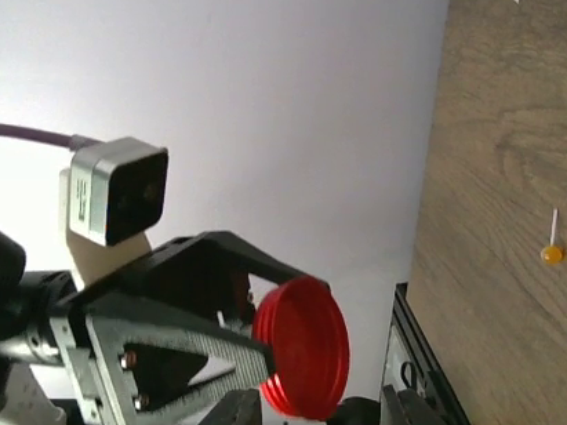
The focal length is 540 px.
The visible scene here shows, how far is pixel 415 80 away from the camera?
29.25 inches

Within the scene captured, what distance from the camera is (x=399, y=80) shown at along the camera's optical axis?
29.23 inches

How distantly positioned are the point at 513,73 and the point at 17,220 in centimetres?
68.0

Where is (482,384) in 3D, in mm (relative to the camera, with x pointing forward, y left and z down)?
(525, -200, 173)

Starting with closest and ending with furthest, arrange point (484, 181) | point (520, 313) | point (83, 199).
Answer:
1. point (83, 199)
2. point (520, 313)
3. point (484, 181)

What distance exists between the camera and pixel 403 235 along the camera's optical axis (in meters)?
0.825

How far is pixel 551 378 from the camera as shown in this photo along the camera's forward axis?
0.401 meters

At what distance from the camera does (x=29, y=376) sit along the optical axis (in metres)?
0.427

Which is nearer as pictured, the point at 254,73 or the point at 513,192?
the point at 513,192

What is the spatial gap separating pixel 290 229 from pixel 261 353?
597 mm

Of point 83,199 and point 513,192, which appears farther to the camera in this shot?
point 513,192

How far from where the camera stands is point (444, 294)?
0.636 m

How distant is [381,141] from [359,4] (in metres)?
0.187

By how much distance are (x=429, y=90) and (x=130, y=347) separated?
24.51 inches

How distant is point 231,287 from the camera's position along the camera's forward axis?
0.308 metres

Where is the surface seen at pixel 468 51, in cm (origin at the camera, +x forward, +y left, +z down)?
(58.8, -20.5, -17.8)

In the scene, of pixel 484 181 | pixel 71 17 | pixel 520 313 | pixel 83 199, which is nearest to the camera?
pixel 83 199

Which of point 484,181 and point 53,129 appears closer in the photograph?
point 484,181

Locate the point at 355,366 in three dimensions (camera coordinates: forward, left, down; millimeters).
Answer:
(918, -124, 266)

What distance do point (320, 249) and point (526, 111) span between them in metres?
0.428

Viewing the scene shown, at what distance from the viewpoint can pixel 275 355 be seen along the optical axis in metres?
0.232

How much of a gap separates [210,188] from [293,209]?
12.5cm

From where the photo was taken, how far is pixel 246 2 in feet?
2.308
